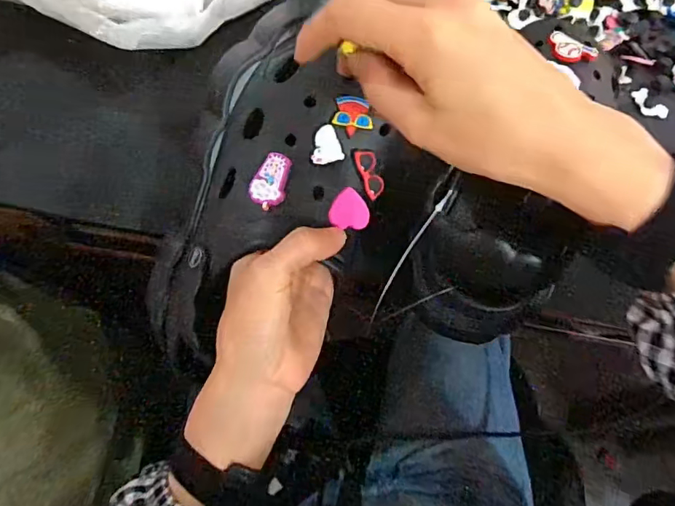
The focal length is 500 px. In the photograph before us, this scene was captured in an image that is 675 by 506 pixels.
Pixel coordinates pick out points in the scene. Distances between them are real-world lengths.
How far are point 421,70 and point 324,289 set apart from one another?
6.19 inches

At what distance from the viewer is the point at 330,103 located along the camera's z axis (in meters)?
0.29

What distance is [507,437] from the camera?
1.926 ft

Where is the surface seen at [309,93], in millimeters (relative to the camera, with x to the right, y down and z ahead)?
(-16, -97, 294)

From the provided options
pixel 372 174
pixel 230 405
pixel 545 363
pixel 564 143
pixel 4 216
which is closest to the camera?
pixel 564 143

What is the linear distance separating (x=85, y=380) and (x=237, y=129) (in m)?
0.34

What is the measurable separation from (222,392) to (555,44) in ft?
1.08

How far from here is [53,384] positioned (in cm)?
49.0

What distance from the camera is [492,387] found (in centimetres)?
61.1

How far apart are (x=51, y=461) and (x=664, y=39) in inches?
28.16

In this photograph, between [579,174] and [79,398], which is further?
[79,398]

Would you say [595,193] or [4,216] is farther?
[4,216]

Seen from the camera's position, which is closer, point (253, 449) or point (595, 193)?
point (595, 193)

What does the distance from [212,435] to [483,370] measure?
41.1 cm

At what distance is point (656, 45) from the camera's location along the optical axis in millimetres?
461

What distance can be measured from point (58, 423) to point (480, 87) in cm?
49.2

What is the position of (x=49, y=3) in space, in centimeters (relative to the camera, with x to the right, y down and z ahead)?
(-19.9, -17.4, 33.6)

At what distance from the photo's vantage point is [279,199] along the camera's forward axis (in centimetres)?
29.6

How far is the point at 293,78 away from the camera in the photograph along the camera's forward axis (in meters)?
0.29

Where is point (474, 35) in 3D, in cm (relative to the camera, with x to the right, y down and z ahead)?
(5.5, -8.8, 19.2)

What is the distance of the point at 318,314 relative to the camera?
309 millimetres

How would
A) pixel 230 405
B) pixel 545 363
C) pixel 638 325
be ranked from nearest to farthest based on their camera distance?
pixel 638 325, pixel 230 405, pixel 545 363

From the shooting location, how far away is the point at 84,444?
500mm
